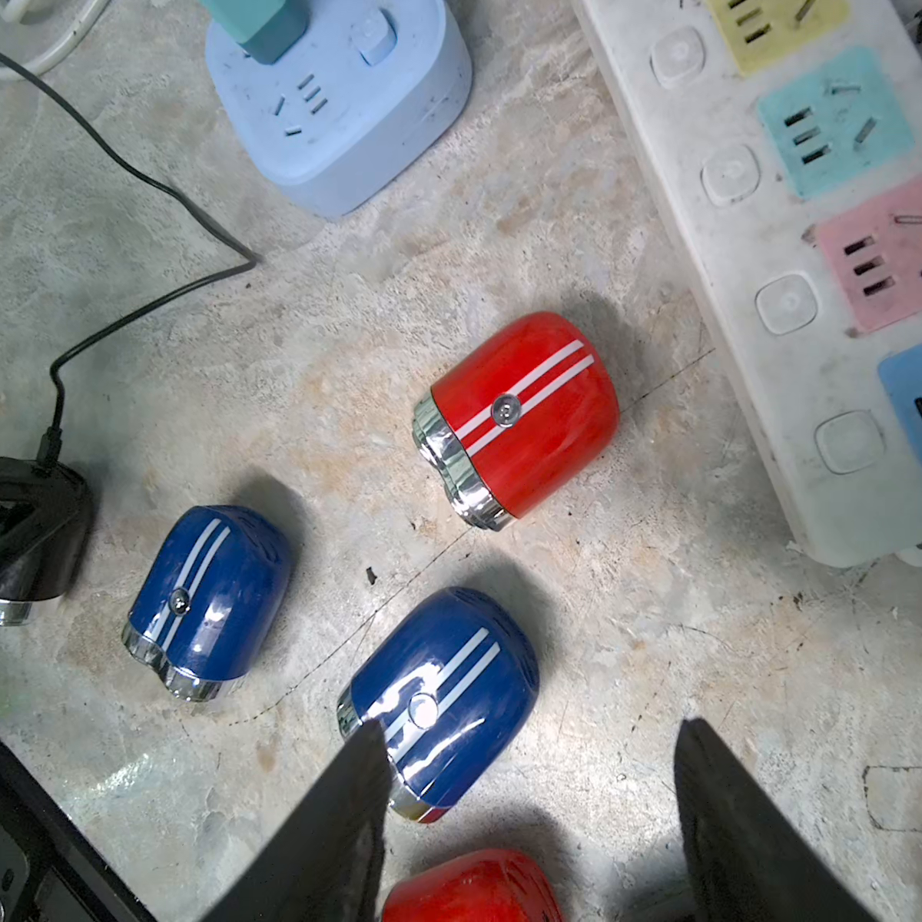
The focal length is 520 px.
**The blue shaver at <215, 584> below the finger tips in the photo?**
No.

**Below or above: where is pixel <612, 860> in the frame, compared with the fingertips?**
Below.

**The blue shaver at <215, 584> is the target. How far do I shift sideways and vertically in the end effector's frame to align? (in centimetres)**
12.4cm left; 4.8cm down.

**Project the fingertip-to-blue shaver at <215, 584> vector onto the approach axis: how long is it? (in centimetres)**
~10.0cm.

